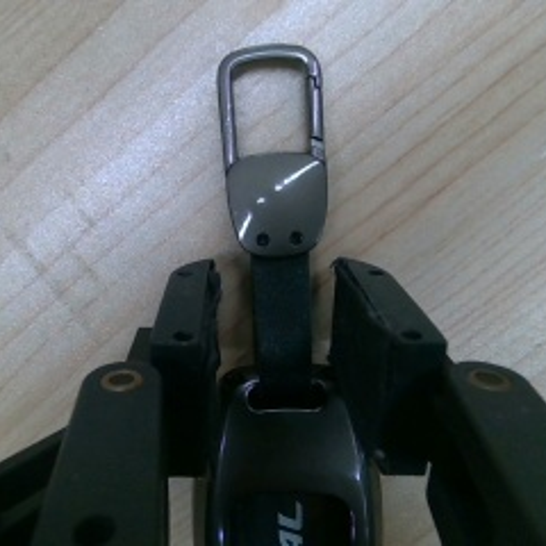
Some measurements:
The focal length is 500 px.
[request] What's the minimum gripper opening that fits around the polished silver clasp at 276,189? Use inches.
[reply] 0.8
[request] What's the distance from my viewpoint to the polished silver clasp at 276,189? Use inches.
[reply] 3.4
